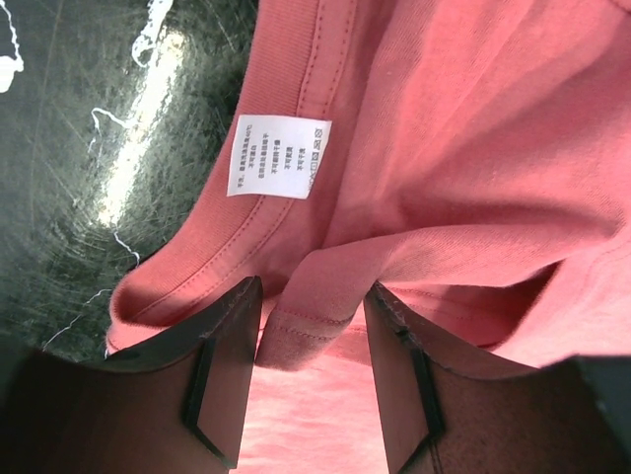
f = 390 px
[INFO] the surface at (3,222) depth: 0.133 m.
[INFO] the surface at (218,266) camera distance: 0.143 m.
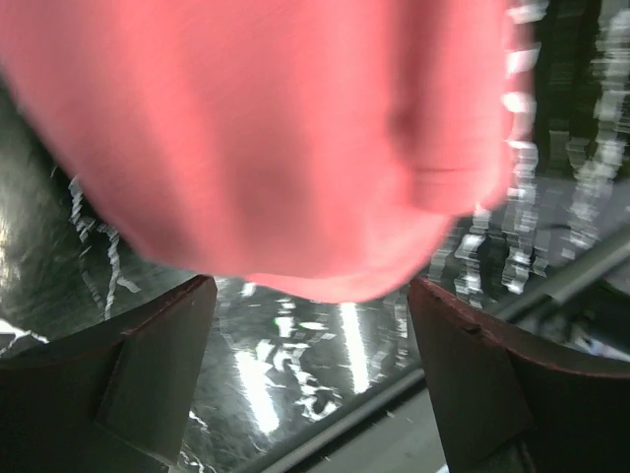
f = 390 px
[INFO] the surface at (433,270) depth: 0.284 m.
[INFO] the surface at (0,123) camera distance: 0.134 m.
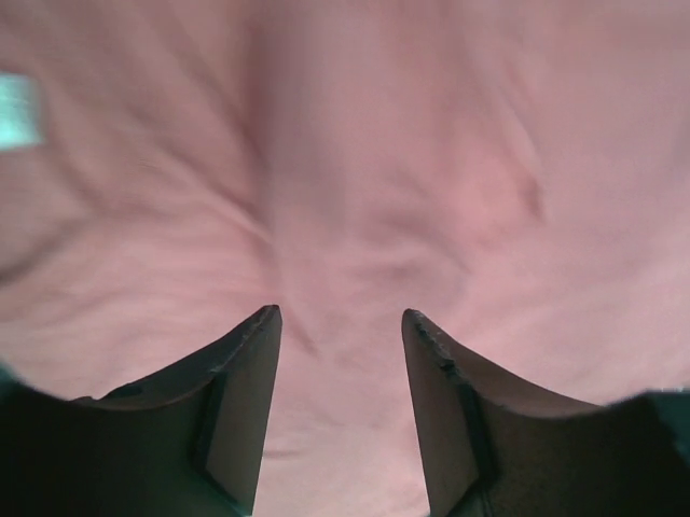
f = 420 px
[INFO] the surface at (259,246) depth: 0.220 m.
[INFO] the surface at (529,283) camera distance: 0.275 m.
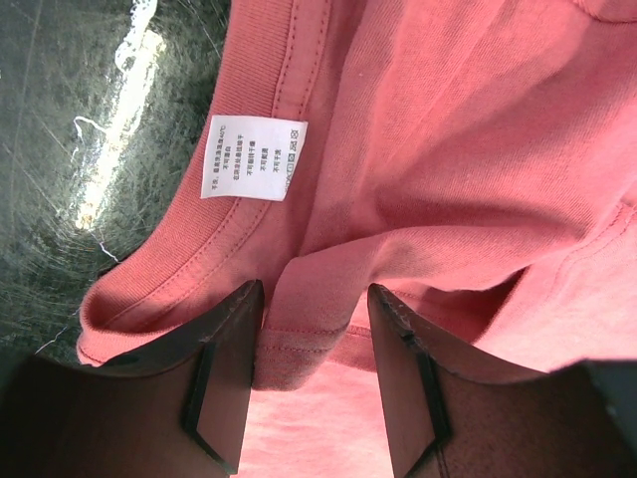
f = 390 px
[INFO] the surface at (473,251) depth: 0.130 m.
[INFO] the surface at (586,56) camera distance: 0.114 m.
